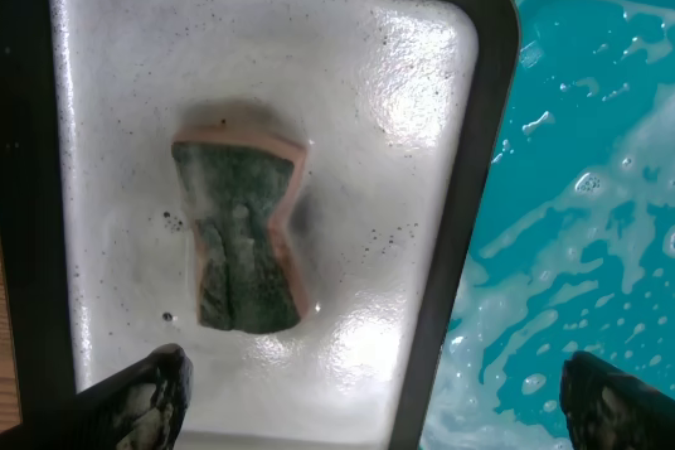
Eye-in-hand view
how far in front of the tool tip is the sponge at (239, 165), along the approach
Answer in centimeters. ~8.7 cm
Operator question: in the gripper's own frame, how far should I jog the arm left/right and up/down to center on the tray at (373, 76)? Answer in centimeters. left 0.1 cm / up 5.2 cm
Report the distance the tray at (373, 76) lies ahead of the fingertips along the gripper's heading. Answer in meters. ~0.118 m
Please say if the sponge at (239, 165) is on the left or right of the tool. left
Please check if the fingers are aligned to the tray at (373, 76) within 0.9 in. no
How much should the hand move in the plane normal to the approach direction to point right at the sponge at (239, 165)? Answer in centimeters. left 5.5 cm / up 2.1 cm
